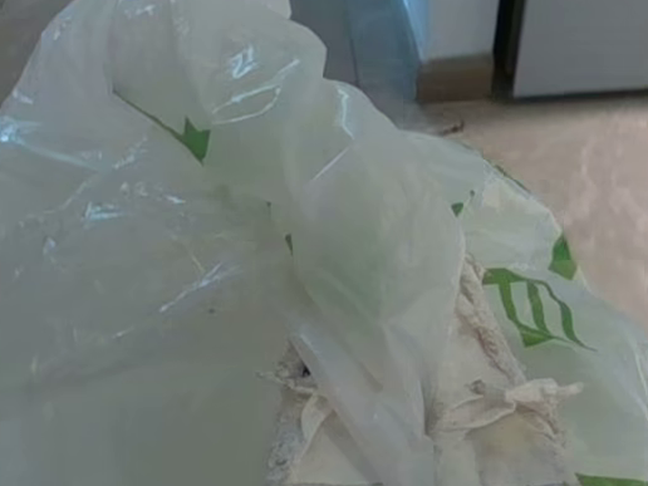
d(the point at <351, 65>, the point at <643, 11>) (meters) = 0.433
camera proximity the point at <563, 204> vs the point at <351, 65> = point at <563, 204>
point-to-point distance the point at <443, 103>–the point at <563, 204> (meters) = 0.260
